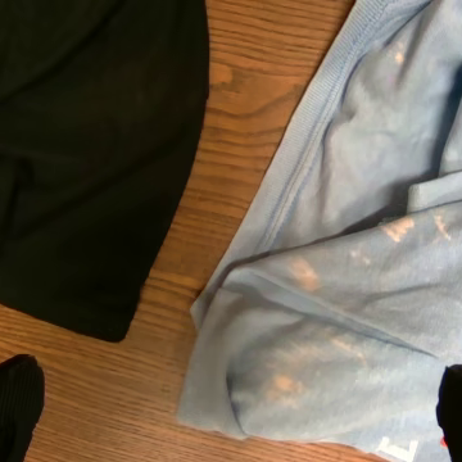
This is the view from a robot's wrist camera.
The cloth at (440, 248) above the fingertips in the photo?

yes

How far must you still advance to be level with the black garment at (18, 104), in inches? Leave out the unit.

6.6

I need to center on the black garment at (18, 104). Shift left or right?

left

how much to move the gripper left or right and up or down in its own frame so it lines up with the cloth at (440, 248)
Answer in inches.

3.7 to the right, 0.8 down

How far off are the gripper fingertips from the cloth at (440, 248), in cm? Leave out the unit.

13.9

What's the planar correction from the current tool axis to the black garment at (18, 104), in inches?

5.0 to the left, 1.4 up

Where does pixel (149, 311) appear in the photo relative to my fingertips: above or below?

above

